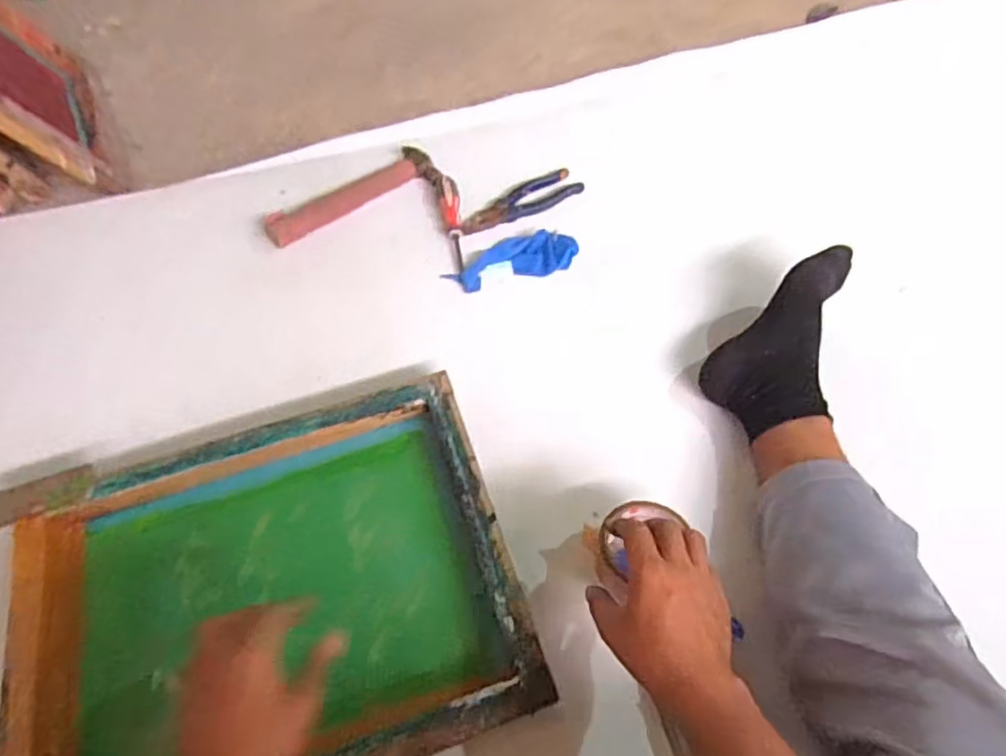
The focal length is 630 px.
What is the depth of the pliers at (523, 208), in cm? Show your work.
Opposite edges: (458, 229), (583, 183)
Actual span across the line of sight: about 19.3 cm
Span in pixels = sqrt((583 - 458)^2 + (229 - 183)^2) = 133 px
Distance from the camera = focal length * actual span / span in pixels = 630 * 19.3 / 133 = 91.4 cm
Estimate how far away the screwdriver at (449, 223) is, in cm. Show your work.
Opposite edges: (449, 176), (455, 270)
Actual span across the line of sight: about 13.1 cm
Span in pixels = sqrt((455 - 449)^2 + (270 - 176)^2) = 94 px
Distance from the camera = focal length * actual span / span in pixels = 630 * 13.1 / 94 = 87.8 cm
